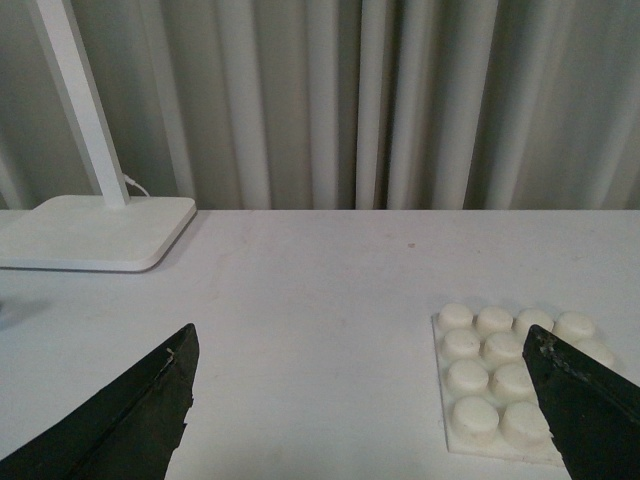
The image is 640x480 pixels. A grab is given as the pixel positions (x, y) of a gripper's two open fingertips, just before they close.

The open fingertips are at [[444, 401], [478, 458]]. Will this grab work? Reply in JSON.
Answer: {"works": true}

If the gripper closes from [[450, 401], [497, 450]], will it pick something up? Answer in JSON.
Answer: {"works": true}

